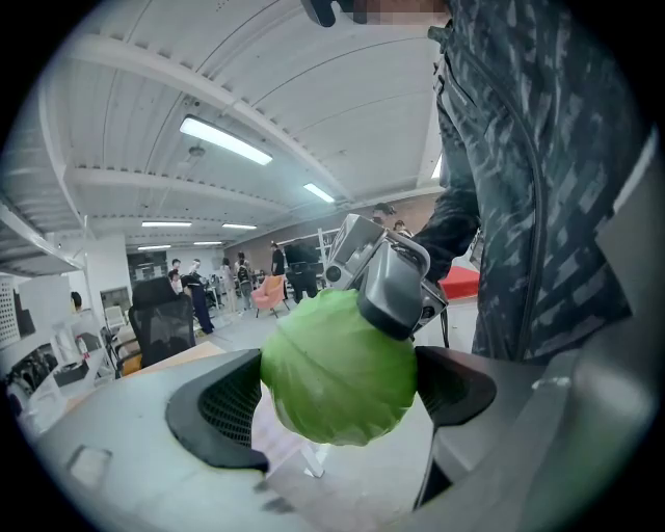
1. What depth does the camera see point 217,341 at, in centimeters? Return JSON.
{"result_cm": 207.1}
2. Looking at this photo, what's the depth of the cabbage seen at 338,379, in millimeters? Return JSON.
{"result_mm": 78}
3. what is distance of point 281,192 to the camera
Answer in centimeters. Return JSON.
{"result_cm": 347.9}
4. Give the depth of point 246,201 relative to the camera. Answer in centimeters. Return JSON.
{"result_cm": 320.7}
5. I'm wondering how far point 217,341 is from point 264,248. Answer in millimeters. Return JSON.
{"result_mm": 3417}
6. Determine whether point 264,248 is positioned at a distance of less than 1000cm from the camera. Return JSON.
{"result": true}
